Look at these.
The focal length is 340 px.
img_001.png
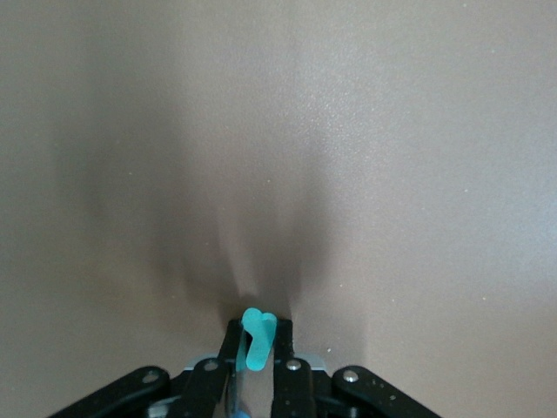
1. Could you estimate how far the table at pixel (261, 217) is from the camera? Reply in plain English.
Relative to the camera, the table at pixel (261, 217) sits at a depth of 15.2 cm.
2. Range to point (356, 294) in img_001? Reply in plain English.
Point (356, 294) in img_001 sits 15.7 cm from the camera.
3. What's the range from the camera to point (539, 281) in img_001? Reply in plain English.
Judging by eye, point (539, 281) in img_001 is 15.6 cm from the camera.
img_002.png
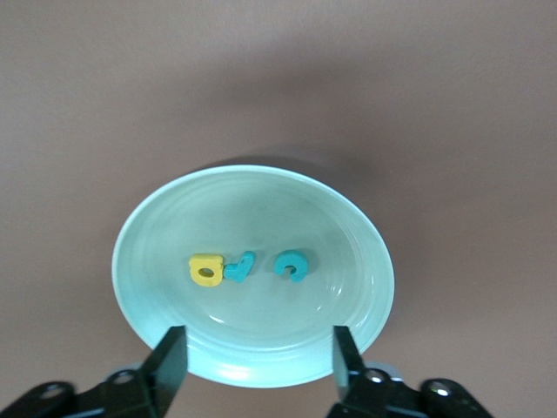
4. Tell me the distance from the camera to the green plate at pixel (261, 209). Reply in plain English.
Seen from the camera, the green plate at pixel (261, 209) lies at a depth of 22.6 cm.
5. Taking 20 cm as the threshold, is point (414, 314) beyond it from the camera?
yes
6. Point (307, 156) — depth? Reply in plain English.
The distance between the lens and point (307, 156) is 21.7 cm.
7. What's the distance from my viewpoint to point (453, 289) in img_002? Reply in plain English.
Point (453, 289) in img_002 is at a depth of 26.3 cm.
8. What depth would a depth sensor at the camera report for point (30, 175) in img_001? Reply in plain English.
The camera sees point (30, 175) in img_001 at a depth of 14.9 cm.
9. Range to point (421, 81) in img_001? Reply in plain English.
From the lens, point (421, 81) in img_001 is about 14.3 cm away.
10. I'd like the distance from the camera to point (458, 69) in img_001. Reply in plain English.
The depth of point (458, 69) in img_001 is 14.2 cm.
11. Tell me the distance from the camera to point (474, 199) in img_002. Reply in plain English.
The camera's distance to point (474, 199) in img_002 comes out to 22.8 cm.
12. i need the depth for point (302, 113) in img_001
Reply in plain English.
Point (302, 113) in img_001 is at a depth of 14.5 cm.
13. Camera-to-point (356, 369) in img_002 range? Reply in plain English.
The camera's distance to point (356, 369) in img_002 comes out to 11.8 cm.
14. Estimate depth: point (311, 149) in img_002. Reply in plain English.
The camera is separated from point (311, 149) in img_002 by 21.5 cm.
